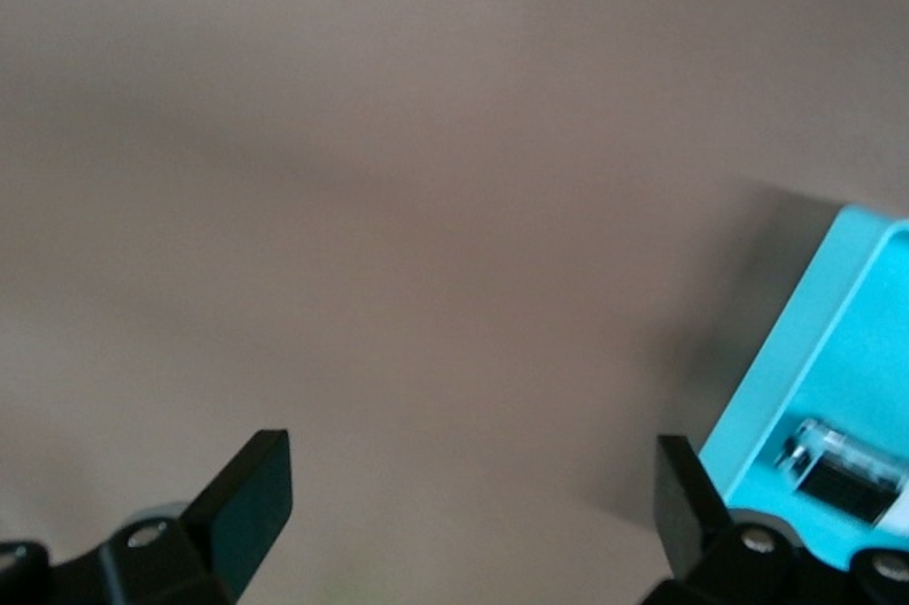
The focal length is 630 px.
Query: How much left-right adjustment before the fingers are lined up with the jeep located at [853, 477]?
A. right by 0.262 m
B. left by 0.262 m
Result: A.
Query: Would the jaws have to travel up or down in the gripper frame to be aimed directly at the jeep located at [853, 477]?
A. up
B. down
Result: B.
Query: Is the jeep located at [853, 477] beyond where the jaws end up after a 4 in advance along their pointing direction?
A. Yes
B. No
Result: A.
